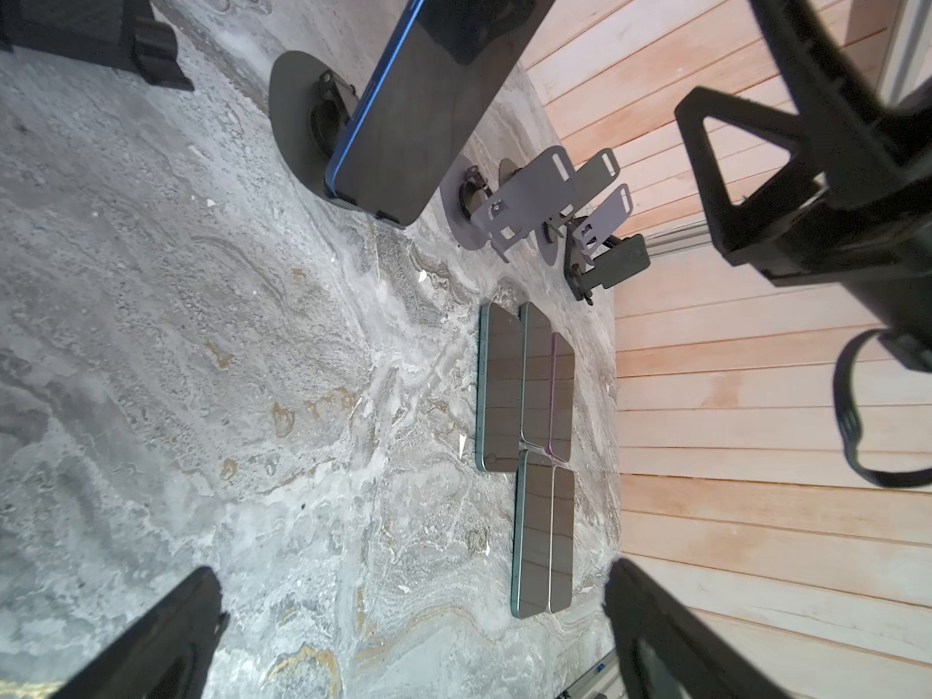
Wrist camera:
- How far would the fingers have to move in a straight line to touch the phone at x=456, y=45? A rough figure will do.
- 201 millimeters
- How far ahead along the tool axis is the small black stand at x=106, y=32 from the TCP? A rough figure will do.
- 109 millimeters
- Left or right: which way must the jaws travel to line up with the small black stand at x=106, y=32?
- left
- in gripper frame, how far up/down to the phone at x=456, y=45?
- up by 126 millimeters
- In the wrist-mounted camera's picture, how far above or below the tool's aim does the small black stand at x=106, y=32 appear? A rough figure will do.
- up by 121 millimeters
